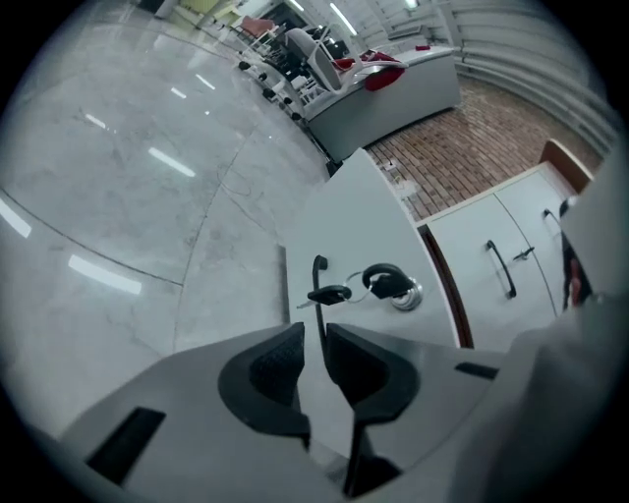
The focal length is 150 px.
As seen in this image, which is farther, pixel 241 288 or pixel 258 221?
pixel 258 221

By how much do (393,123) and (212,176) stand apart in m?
1.56

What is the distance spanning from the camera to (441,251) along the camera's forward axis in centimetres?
24.5

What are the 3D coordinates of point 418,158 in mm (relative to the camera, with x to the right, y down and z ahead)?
(809, -720, 895)

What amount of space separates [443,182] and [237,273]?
3.931ft

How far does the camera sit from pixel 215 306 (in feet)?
0.49

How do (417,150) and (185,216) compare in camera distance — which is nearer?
(185,216)

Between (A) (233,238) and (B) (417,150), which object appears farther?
(B) (417,150)

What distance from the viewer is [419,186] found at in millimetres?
838

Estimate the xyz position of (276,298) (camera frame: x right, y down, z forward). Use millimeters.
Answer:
(-58, 74, 228)

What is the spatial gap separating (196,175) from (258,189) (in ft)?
0.43

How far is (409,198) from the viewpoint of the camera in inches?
33.83

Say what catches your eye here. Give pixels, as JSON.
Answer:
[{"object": "thin black handle", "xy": [319, 319]}]

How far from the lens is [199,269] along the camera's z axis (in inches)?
5.86

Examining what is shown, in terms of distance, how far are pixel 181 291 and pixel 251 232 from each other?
5.45 inches

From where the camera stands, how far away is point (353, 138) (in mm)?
1128

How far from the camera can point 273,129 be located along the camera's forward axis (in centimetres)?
49.0

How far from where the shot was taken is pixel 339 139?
45.02 inches
